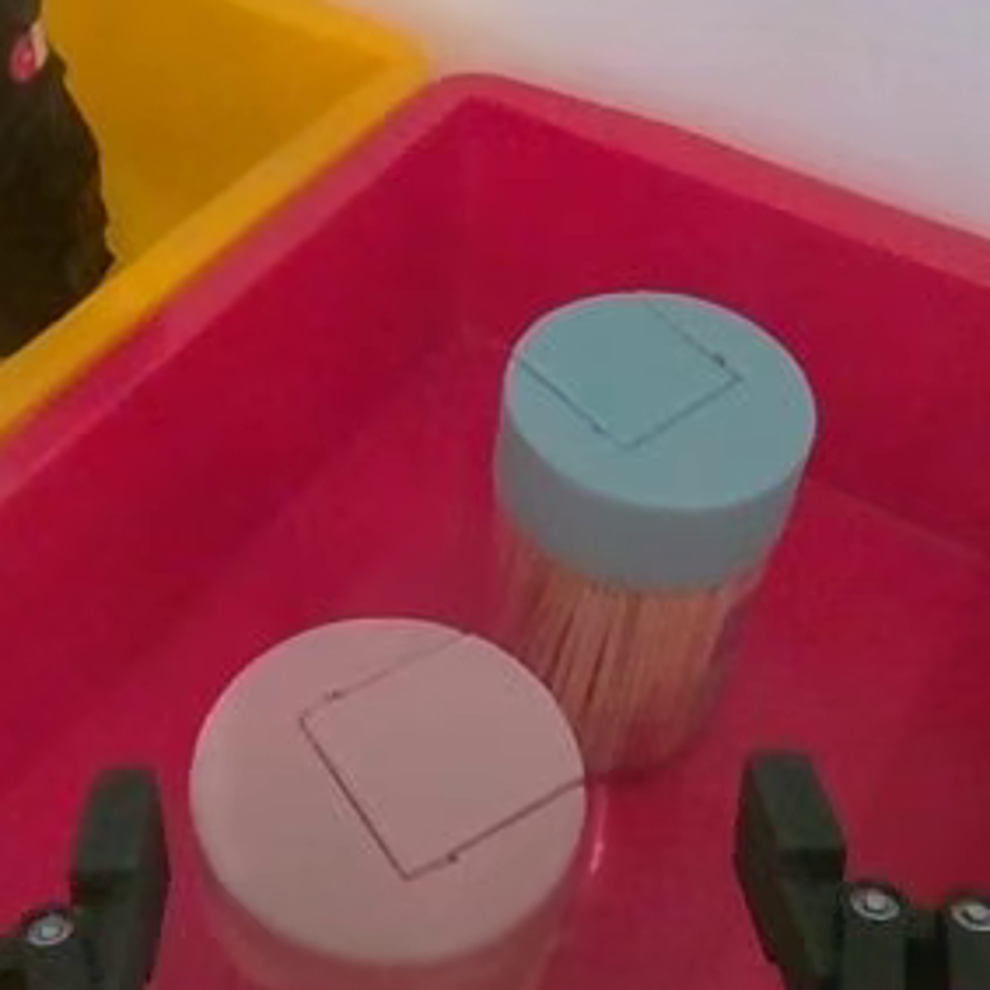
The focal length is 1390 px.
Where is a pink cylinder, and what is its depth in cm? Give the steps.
Location: (390, 795)
Opposite edges: (206, 871), (582, 832)
Span in the image = √((582 − 206)² + (871 − 832)²) = 378 px
Physical span ≈ 4.5 cm
Depth = focal length × physical span / span in the image = 1390 × 4.5 / 378 = 16.5 cm
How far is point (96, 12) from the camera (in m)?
0.351
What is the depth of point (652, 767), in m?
0.262
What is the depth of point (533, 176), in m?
0.303
